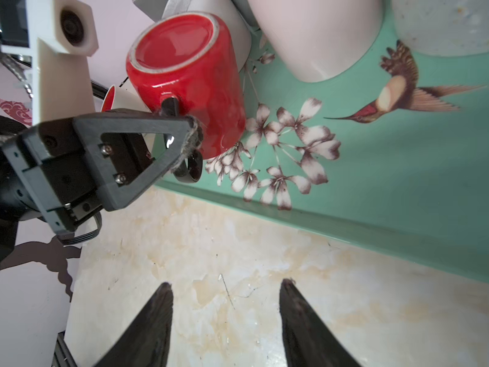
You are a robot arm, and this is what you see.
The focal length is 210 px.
> Relative to the TCP, is the red mug @ 190,73 off to the right?
no
> Relative to the TCP, is the green tray @ 416,158 off to the right?
yes
> Going 5 cm along the direction the fingers point: short of the red mug @ 190,73 still?
yes
> To aim the TCP right at the red mug @ 190,73, is that up or down in the image?
up
